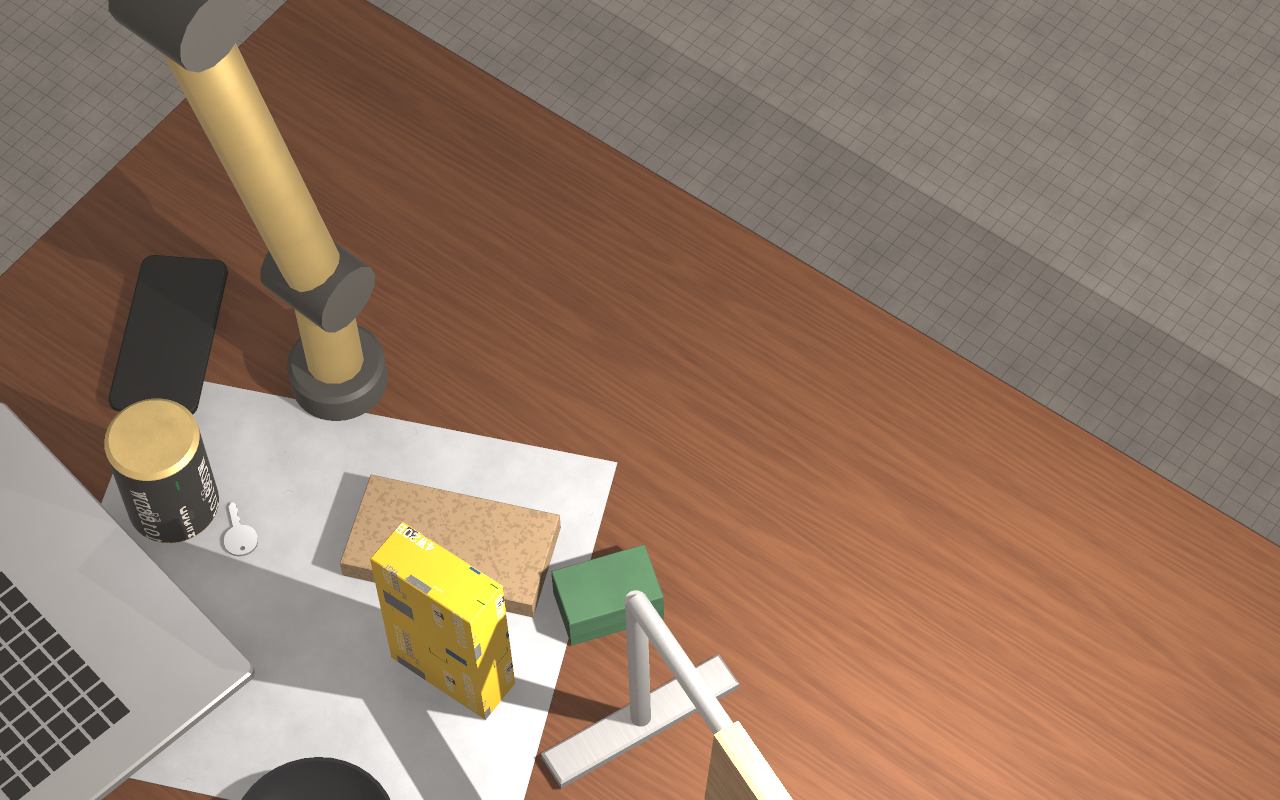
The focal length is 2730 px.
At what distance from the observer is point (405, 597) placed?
6.602 ft

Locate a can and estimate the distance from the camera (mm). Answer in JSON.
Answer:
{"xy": [162, 470], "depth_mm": 2103}

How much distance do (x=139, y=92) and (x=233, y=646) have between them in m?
1.377

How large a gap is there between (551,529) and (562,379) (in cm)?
15.7

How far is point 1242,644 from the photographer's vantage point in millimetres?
2133

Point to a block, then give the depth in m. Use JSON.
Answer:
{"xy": [603, 592], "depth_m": 2.122}

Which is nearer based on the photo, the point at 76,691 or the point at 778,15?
the point at 76,691

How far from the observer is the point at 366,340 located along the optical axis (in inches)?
88.63

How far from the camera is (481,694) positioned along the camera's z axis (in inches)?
81.47

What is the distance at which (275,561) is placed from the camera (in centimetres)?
218.5

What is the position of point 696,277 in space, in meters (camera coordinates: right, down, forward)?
(0.048, -0.104, 2.321)

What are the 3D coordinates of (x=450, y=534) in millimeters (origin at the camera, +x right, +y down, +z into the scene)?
(-151, 107, 2169)

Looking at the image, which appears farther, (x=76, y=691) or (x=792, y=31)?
(x=792, y=31)

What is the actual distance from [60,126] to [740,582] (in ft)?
4.850

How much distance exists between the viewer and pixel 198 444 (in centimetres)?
212.0

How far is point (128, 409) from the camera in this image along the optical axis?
2.133m

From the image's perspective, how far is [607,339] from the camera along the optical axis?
2290 millimetres

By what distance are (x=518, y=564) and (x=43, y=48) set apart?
150.5 centimetres
